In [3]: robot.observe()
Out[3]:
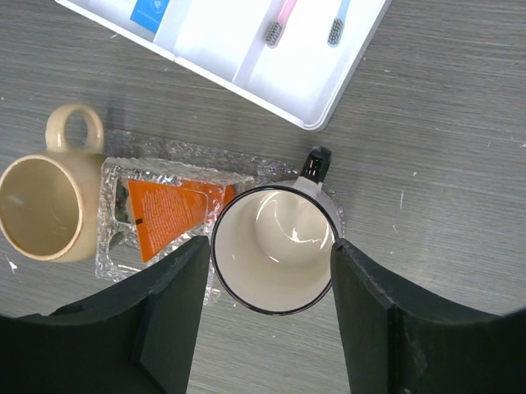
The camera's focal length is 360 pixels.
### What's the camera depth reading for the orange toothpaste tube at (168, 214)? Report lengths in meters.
0.222 m.

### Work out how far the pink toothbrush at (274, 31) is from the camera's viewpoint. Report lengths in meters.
0.316 m.

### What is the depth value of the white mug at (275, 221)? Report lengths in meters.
0.326 m.

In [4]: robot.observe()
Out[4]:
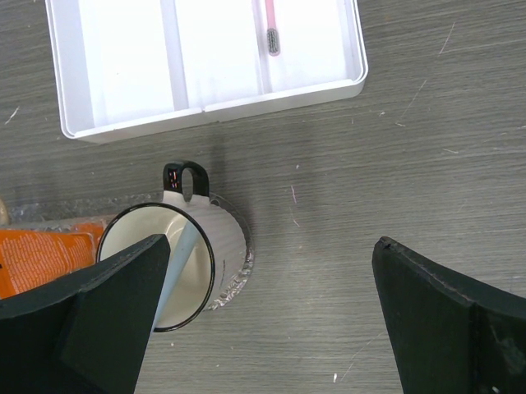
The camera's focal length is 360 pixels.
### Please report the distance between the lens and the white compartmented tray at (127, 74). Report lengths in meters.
0.352 m.

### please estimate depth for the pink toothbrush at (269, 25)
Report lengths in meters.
0.325 m.

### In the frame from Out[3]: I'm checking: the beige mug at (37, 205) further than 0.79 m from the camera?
No.

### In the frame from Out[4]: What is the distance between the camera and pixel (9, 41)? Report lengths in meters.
0.384 m.

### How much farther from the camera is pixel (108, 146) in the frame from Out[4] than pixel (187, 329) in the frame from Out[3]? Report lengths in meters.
0.248 m.

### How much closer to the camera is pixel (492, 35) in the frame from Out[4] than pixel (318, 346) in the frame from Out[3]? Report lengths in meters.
0.054 m.

